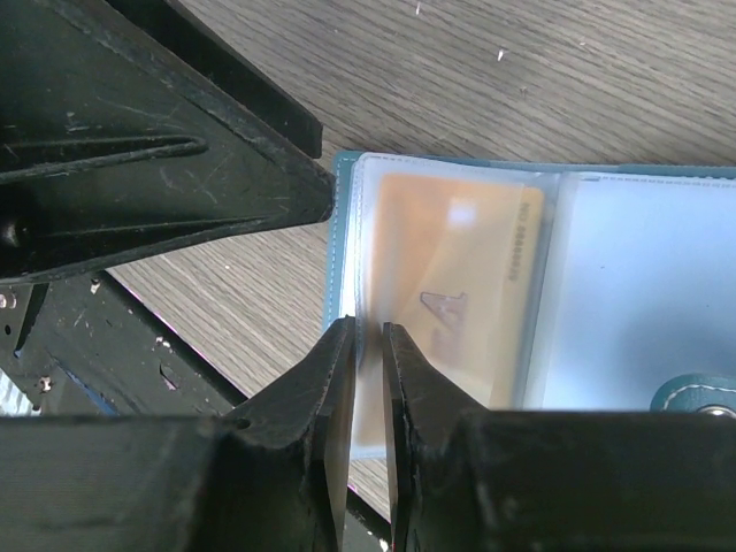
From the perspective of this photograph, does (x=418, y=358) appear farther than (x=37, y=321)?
No

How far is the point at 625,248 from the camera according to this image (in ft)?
0.475

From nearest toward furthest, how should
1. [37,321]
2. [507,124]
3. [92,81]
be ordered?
1. [92,81]
2. [507,124]
3. [37,321]

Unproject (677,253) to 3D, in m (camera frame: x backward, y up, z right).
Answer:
(-0.140, 0.006, 0.089)

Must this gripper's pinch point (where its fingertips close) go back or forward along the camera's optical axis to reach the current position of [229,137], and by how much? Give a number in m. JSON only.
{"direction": "back", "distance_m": 0.033}

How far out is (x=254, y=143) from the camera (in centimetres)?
11.8

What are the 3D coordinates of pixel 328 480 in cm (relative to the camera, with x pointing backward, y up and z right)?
(-8.2, -3.4, -0.7)

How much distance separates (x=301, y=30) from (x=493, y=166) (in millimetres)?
94

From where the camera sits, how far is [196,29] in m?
0.138

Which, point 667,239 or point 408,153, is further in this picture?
point 408,153

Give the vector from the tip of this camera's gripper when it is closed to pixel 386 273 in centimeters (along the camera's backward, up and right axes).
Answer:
(-2.7, 1.8, 0.8)

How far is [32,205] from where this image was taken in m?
0.115

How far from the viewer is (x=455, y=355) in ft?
0.553

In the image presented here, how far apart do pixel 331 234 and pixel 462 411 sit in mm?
124

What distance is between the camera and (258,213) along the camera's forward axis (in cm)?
12.8

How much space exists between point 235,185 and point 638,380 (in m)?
0.125

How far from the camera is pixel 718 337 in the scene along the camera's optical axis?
0.447 ft

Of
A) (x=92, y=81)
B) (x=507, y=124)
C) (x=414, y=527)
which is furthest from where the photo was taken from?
(x=507, y=124)

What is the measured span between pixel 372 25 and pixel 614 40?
0.271 ft

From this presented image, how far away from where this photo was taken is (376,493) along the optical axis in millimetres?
203

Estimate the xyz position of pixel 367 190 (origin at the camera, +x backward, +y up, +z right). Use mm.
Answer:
(-182, 31, 0)

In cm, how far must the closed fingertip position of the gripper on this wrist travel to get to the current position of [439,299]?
3.4

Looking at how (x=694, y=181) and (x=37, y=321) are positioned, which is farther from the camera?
(x=37, y=321)

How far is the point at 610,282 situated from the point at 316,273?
0.109 meters

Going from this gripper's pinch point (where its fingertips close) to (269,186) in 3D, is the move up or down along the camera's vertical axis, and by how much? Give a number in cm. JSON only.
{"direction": "up", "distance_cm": 4.0}

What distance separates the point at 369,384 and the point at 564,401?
0.198 feet

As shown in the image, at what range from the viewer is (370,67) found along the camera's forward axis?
0.183 m
